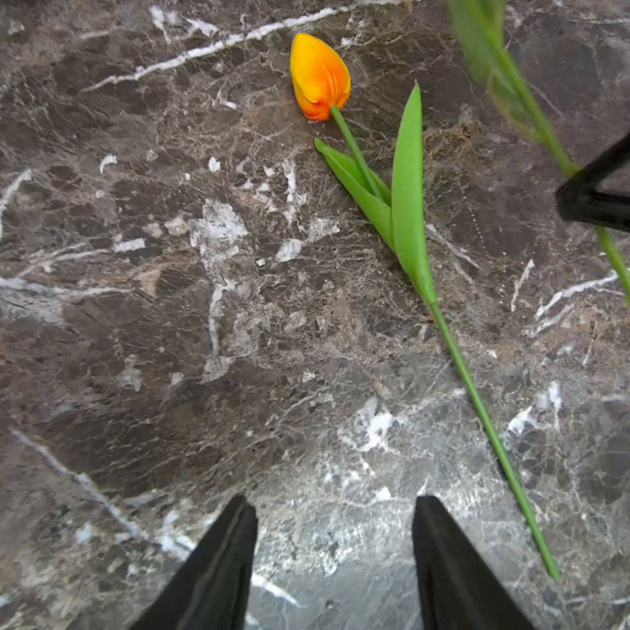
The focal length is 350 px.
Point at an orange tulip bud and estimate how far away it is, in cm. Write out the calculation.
Location: (320, 75)
Edges: (292, 80), (347, 69)
Size in pixels = √((347 - 292)² + (80 - 69)²) = 56 px
Physical size ≈ 3.4 cm
Depth = focal length × physical size / size in pixels = 350 × 3.4 / 56 = 21.2 cm
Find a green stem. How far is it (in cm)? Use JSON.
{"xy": [439, 318], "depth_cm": 22.1}
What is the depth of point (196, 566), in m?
0.068
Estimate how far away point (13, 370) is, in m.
0.188
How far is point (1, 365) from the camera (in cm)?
18.8
